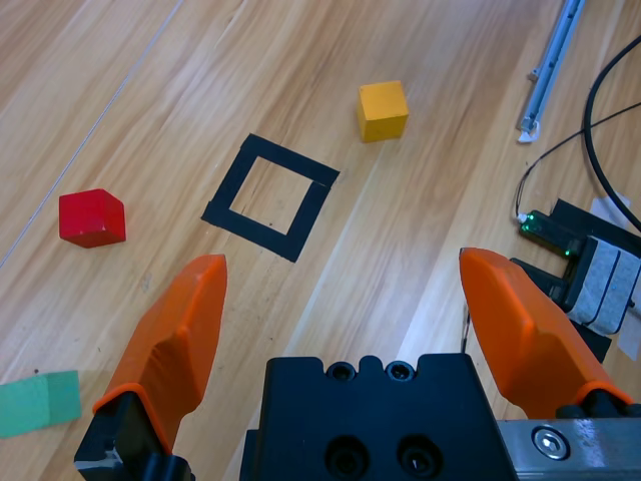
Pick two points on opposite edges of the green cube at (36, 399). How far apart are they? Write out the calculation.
Physical size ≈ 4.1 cm
Edges: (31, 377), (44, 427)
Size in the image = √((44 - 31)² + (427 - 377)²) = 52 px
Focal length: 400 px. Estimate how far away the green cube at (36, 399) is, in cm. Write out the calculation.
Depth = focal length · physical size / size in the image = 400 · 4.1 / 52 = 31.5 cm
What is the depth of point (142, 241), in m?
0.380
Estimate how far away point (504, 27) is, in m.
0.432
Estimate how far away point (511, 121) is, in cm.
40.2
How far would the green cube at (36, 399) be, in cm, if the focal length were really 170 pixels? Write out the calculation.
Depth = focal length · physical size / size in the image = 170 · 4.1 / 52 = 13.4 cm
